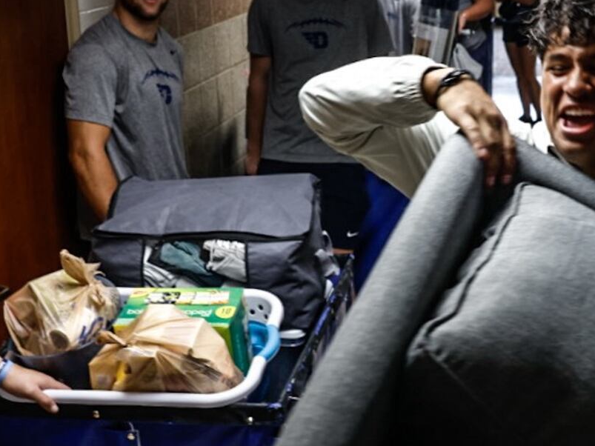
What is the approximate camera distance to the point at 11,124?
10.4 feet

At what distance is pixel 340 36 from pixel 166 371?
8.06ft

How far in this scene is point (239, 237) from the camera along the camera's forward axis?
8.23ft

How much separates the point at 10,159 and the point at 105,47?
0.47 meters

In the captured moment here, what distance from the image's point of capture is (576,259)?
108 cm

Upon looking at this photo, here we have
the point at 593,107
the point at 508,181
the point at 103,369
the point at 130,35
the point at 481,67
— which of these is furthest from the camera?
the point at 481,67

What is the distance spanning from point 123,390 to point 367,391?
1467 mm

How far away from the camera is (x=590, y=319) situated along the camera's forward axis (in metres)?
1.01

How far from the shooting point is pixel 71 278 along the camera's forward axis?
7.71 feet

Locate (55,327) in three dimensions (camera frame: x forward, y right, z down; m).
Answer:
(2.25, -0.50, 0.22)

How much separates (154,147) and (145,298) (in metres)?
1.17

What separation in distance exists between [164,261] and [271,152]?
190cm

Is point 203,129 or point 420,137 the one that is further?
point 203,129

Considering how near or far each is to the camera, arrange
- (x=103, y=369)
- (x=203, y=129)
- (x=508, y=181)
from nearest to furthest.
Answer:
1. (x=508, y=181)
2. (x=103, y=369)
3. (x=203, y=129)

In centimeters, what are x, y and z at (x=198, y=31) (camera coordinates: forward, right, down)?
(469, -42, -82)

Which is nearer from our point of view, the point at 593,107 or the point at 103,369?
the point at 593,107

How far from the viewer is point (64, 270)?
237 centimetres

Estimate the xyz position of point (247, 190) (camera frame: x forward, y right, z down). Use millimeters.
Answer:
(2661, -122, -80)

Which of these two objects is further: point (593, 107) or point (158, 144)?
point (158, 144)

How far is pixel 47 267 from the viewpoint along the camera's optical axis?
11.2ft

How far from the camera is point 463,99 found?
1424mm

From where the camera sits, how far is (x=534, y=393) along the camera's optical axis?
2.98ft

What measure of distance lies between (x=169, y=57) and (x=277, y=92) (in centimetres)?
89
